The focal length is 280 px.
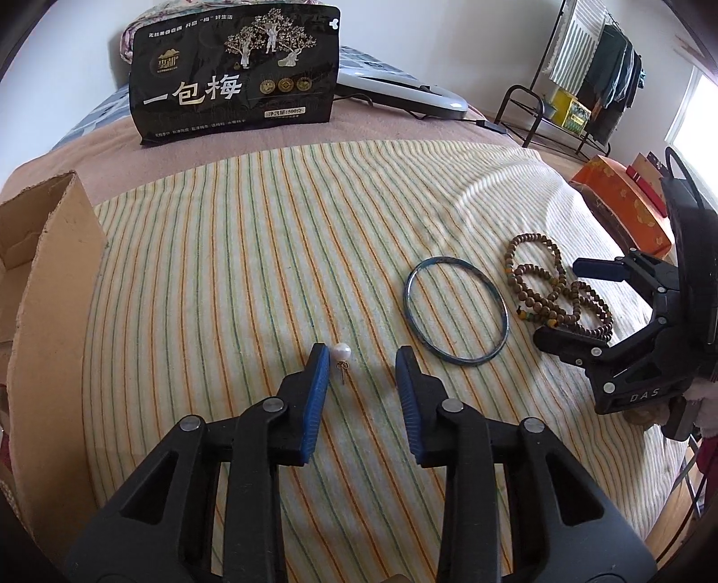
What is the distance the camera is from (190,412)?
9.5 cm

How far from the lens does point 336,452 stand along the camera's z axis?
0.327 ft

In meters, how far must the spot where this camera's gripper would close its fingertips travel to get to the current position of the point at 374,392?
0.02

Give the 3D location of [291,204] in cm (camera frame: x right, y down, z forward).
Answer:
(-4.7, -5.4, 18.1)

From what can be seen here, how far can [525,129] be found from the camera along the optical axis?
5.460ft

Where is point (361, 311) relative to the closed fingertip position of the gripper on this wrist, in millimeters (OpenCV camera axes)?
(1, -20, 11)

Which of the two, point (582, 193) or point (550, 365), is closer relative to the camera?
point (550, 365)

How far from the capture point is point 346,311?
0.461 ft

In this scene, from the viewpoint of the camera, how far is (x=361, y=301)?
14.5cm

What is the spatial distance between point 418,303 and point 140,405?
0.15m

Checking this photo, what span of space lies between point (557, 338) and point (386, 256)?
121mm

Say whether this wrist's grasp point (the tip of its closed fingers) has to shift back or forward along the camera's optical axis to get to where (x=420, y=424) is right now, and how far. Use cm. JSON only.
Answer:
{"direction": "back", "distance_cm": 6.1}

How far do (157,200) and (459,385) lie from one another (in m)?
0.24

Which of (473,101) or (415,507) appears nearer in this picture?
(415,507)

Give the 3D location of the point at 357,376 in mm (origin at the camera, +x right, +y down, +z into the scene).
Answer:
(-1, 43, 121)

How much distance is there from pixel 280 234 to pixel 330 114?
0.679 feet

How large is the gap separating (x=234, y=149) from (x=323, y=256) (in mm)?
163

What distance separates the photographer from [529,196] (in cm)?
25.9

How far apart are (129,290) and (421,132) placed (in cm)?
34.7

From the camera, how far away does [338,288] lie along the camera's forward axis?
147 mm

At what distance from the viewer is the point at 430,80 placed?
1.39 meters

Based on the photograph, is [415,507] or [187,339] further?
[187,339]

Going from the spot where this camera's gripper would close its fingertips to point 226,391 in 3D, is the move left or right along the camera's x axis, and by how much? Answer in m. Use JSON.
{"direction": "left", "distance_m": 0.058}

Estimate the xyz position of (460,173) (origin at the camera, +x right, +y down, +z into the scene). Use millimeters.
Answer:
(100, -109, 249)

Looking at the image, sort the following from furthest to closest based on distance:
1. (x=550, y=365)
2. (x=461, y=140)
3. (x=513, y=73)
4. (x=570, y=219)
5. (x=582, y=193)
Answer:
(x=513, y=73) > (x=582, y=193) > (x=461, y=140) > (x=570, y=219) > (x=550, y=365)

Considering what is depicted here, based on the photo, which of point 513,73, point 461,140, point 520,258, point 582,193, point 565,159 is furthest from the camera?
point 565,159

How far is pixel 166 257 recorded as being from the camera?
0.14 metres
